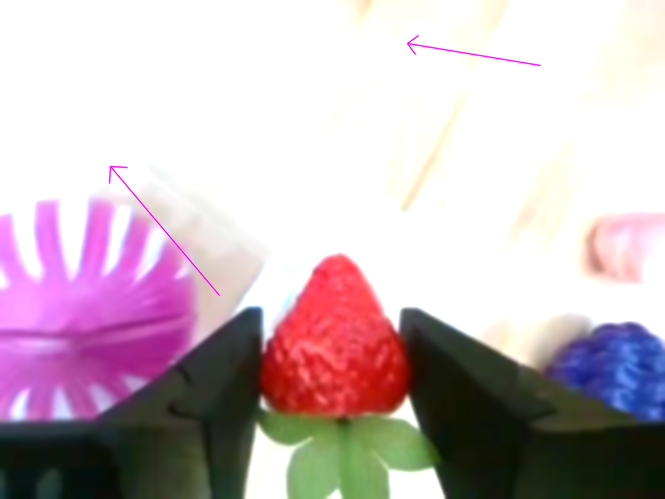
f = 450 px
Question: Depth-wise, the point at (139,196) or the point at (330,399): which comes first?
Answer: point at (330,399)

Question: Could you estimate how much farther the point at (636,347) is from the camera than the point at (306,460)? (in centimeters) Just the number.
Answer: 9.8

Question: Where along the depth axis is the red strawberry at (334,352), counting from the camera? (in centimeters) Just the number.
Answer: 8.6

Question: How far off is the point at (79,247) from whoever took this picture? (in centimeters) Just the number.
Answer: 8.9

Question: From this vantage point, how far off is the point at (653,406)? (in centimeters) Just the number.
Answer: 16.4

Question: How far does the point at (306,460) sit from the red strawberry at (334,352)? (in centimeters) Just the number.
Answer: 2.0

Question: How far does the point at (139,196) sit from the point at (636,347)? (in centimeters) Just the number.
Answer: 18.9

